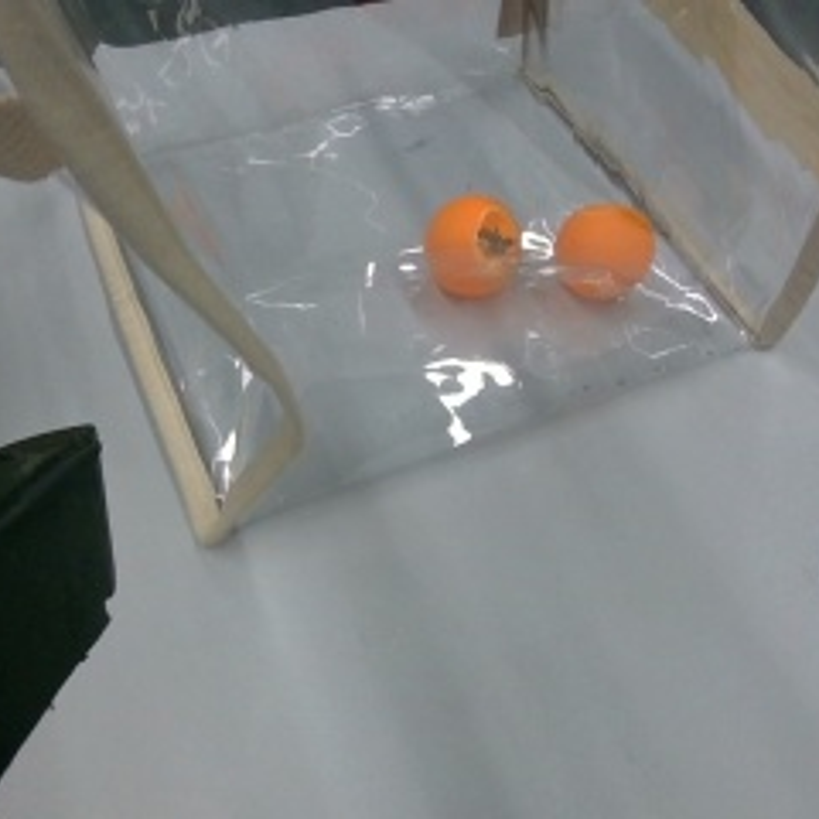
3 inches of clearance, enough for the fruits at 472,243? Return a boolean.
true
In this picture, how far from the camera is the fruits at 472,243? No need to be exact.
~12 inches
